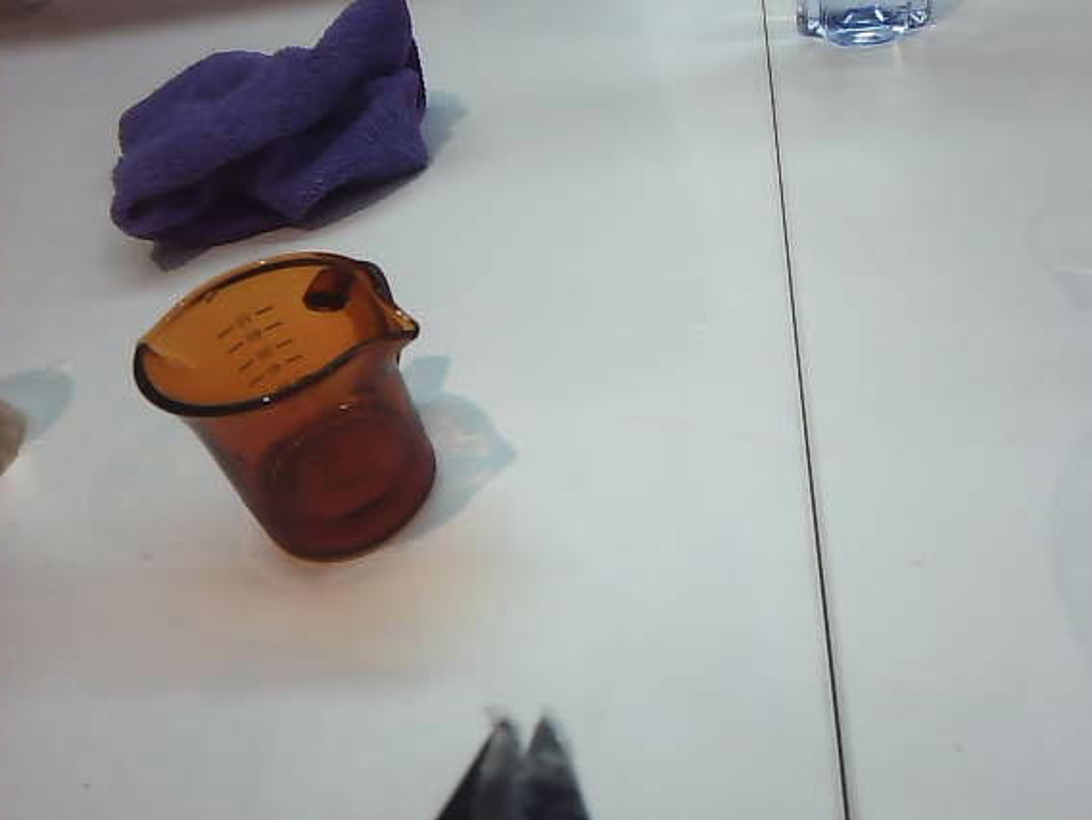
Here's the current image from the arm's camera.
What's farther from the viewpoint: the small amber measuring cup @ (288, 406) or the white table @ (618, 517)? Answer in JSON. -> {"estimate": "white table"}
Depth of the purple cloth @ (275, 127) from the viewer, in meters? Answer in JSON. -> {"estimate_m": 0.342}
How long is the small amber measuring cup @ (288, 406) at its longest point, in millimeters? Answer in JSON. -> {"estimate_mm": 81}
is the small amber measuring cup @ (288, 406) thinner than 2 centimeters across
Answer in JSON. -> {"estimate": false}
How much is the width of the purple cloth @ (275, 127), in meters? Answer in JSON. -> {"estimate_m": 0.134}
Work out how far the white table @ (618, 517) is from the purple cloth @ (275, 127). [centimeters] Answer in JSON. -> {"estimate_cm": 22.1}
